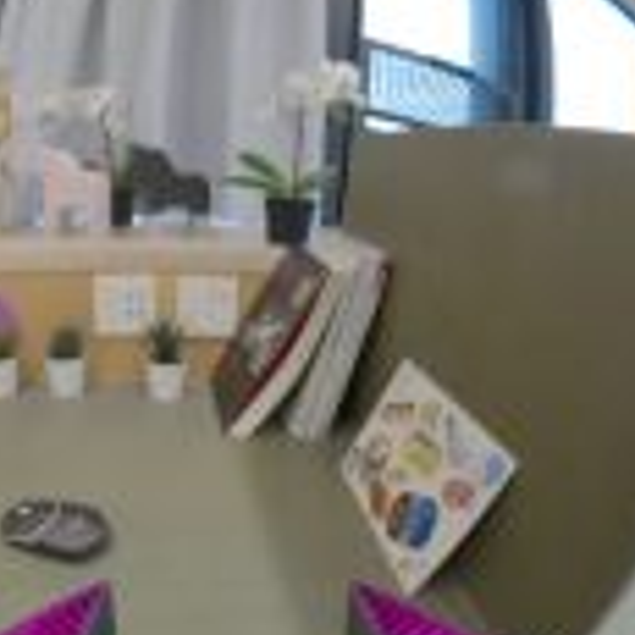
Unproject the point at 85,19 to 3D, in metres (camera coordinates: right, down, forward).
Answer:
(-0.473, -0.723, 0.860)

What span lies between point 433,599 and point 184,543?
9.23 inches

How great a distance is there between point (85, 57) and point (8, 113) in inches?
13.14

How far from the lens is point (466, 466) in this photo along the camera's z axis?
0.394 metres

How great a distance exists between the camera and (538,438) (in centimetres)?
33.7

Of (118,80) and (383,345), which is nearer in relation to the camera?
(383,345)

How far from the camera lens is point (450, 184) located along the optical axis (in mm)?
465

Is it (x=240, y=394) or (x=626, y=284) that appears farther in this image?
(x=240, y=394)

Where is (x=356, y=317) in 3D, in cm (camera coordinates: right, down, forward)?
(4.7, -0.1, 58.2)

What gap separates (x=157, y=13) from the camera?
2.777ft

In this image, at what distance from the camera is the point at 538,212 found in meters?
0.350

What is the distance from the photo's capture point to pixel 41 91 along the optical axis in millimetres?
853

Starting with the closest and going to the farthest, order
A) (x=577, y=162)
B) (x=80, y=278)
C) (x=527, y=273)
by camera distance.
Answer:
(x=577, y=162) → (x=527, y=273) → (x=80, y=278)

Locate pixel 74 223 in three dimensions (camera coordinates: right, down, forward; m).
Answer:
(-0.437, -0.190, 0.807)

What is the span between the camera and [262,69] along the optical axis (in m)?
0.989

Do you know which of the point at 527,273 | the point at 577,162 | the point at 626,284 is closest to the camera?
the point at 626,284

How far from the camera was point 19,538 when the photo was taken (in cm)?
32.3

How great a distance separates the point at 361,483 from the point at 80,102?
73.7cm

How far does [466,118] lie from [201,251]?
3.476 feet

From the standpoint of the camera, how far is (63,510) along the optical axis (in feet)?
1.179

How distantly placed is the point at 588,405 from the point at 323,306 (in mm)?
334

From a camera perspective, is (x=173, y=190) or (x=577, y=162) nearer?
(x=577, y=162)

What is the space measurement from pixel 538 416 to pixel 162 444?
0.422m
